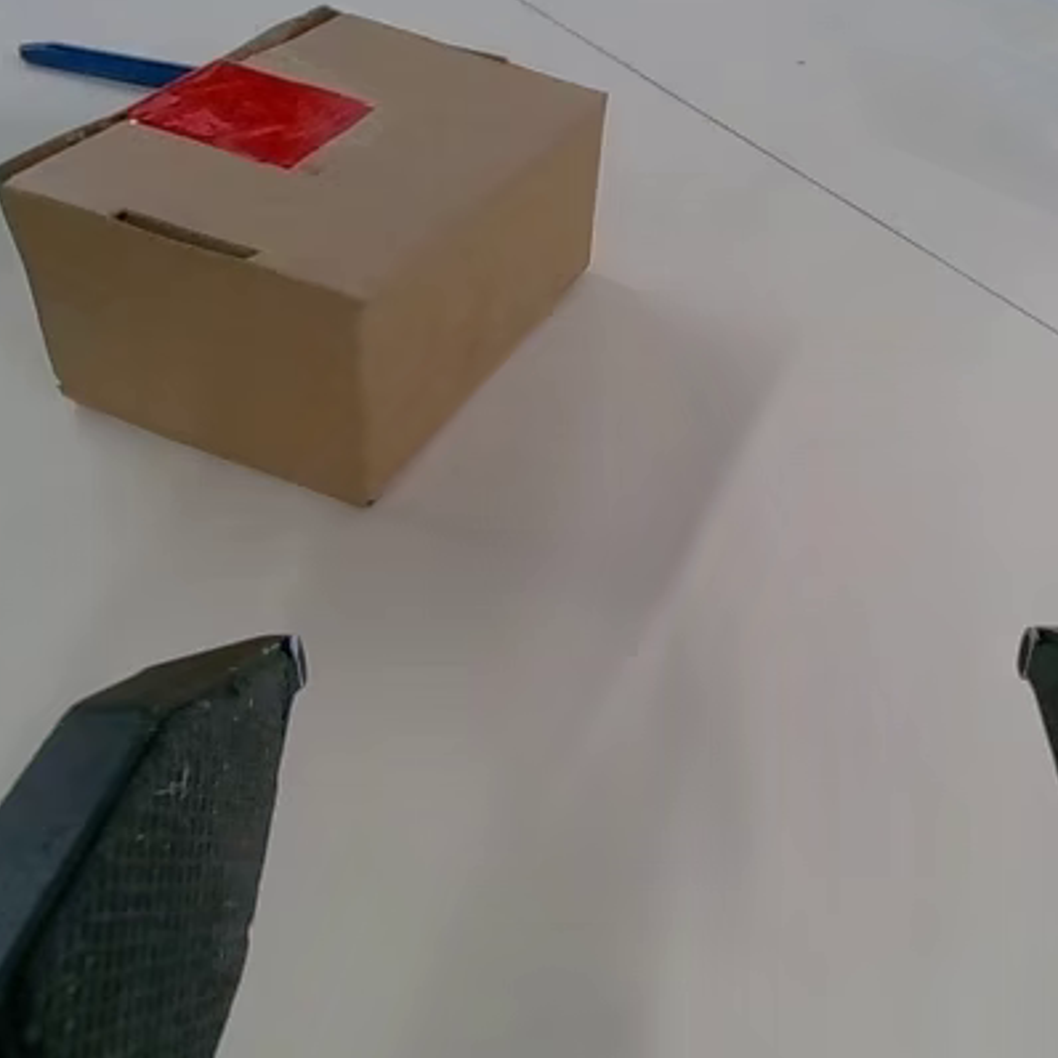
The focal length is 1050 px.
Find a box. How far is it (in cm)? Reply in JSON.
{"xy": [285, 256], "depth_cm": 21.2}
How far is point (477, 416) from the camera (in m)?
0.280
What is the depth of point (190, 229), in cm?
21.3
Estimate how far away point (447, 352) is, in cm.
25.4
